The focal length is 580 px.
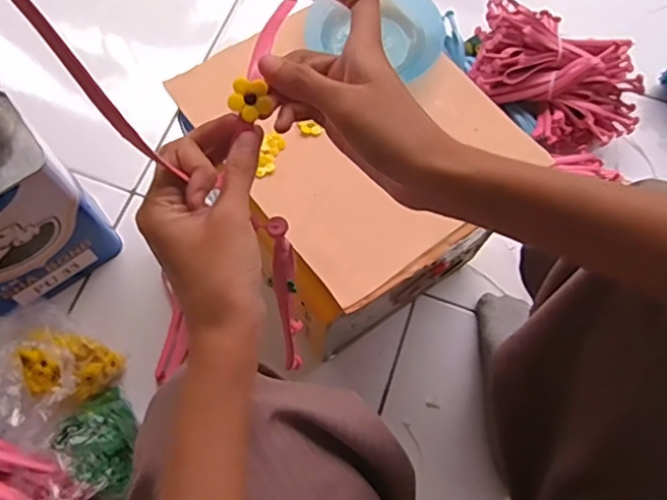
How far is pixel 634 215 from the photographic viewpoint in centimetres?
28.6

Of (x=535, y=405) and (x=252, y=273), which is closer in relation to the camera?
(x=252, y=273)

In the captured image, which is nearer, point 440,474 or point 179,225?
point 179,225

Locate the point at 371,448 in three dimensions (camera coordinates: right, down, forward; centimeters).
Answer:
(2.3, 12.3, 36.7)

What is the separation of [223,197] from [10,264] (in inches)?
16.39

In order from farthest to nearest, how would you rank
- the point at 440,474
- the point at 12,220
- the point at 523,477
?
the point at 440,474 → the point at 12,220 → the point at 523,477

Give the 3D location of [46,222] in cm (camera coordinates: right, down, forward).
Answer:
(-29.6, -2.9, 58.5)

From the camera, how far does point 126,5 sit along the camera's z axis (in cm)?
88.7

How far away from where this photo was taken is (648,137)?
880 millimetres

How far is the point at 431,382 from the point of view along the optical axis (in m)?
0.697

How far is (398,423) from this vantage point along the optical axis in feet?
2.241

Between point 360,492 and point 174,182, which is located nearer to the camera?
point 174,182

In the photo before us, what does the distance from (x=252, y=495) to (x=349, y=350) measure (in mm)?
389

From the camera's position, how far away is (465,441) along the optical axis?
673 mm

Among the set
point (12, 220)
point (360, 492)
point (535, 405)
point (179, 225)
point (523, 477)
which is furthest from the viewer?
point (12, 220)

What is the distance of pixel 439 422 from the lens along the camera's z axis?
681 millimetres

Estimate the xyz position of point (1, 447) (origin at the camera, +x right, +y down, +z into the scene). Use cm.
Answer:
(-32.8, 19.5, 56.9)

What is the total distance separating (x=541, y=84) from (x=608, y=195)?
0.533 metres

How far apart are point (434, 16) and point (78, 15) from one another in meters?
0.607

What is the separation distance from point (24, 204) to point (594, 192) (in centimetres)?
50.5

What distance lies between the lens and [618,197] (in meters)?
0.286

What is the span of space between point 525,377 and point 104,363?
1.486ft

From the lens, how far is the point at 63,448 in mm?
562
